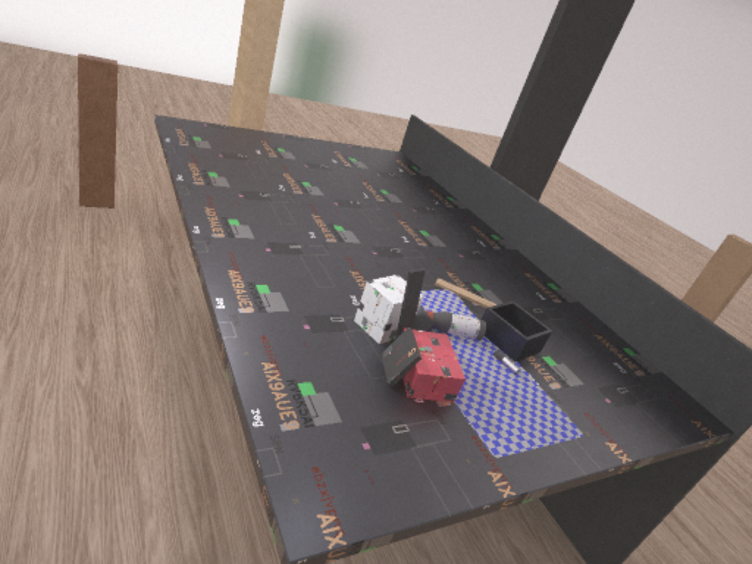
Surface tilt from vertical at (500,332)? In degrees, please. 0 degrees.
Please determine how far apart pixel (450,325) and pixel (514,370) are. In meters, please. 0.164 m.
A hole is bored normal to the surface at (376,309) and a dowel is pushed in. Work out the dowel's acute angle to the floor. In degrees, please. 0 degrees.
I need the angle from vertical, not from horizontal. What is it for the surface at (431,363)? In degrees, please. 90 degrees.
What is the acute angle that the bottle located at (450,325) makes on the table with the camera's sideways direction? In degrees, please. 1 degree.
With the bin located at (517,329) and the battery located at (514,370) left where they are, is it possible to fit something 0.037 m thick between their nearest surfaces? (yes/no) No.
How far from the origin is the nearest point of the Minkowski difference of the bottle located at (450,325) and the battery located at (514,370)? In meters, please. 0.040 m.
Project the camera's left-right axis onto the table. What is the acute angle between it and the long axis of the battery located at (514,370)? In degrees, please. 54 degrees.
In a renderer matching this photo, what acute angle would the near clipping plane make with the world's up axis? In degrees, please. 29 degrees.
